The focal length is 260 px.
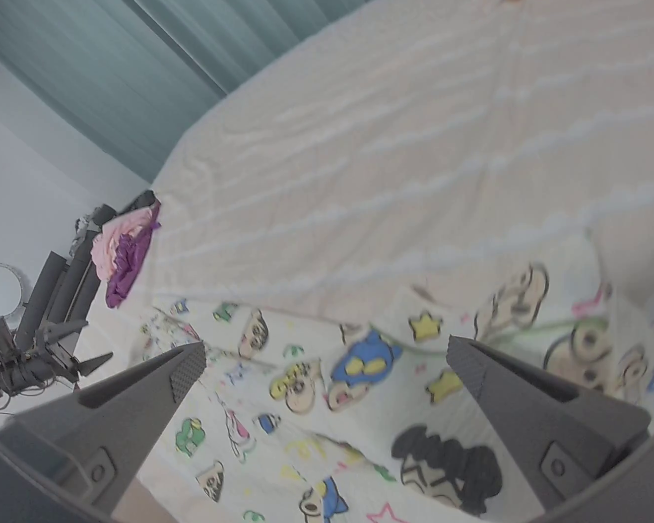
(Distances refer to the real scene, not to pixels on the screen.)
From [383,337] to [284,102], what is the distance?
1.930 ft

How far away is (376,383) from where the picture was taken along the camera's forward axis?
0.512 feet

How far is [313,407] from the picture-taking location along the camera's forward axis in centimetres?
16.8

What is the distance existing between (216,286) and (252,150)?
1.014 ft

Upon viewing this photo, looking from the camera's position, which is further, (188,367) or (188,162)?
(188,162)

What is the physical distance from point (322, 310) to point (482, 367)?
163 millimetres

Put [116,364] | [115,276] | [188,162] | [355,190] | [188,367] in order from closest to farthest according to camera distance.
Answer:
[188,367] < [355,190] < [116,364] < [115,276] < [188,162]

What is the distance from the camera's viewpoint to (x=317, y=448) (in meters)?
0.15

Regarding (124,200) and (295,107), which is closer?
(295,107)

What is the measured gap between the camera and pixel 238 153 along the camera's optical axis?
0.54 m

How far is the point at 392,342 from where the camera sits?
16.9 centimetres

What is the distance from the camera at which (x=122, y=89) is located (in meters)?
1.28

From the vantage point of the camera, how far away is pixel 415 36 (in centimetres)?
34.9

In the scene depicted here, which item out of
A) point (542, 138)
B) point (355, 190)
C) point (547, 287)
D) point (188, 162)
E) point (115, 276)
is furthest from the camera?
point (188, 162)

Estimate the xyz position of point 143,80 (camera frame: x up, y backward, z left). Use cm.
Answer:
(120.5, -123.9, 129.1)

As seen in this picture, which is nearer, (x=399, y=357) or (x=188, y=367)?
(x=188, y=367)

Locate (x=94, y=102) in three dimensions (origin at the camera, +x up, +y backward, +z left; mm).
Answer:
(1205, -1349, 1916)

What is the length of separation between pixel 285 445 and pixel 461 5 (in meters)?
0.70

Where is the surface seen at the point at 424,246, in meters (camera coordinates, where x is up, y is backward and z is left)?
(0.011, -0.198, -0.078)

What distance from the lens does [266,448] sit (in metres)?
0.18

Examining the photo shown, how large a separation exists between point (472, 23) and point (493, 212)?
1.239ft

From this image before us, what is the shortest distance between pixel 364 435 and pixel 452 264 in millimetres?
128

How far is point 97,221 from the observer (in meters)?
1.88
